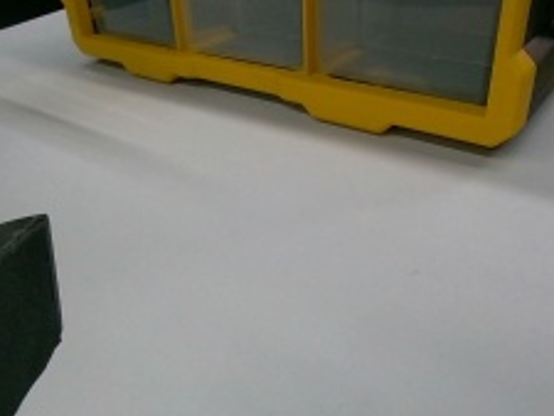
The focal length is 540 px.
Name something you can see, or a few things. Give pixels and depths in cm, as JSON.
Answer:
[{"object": "organiser", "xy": [316, 13], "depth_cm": 32.9}]

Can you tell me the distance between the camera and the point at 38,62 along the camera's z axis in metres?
0.514

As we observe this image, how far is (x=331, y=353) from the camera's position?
0.198 meters

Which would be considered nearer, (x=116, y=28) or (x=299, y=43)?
(x=299, y=43)

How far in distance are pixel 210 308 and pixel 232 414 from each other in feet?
0.167

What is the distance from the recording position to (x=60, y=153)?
1.146ft

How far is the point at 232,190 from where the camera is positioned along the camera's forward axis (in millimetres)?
293

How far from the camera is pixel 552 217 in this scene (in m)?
0.250

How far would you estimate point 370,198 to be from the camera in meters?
0.277

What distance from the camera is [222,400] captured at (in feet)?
0.611

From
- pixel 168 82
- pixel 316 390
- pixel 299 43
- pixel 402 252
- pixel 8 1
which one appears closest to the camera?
pixel 316 390

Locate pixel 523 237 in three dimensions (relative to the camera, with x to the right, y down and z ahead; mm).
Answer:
(110, 13, 240)

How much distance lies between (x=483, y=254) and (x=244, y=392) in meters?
0.119

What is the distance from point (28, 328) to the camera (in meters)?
0.079

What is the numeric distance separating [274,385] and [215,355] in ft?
0.087

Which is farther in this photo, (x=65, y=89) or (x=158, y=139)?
(x=65, y=89)

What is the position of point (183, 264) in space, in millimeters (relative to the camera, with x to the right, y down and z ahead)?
(-43, 26, 247)

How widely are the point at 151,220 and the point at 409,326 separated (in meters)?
0.143
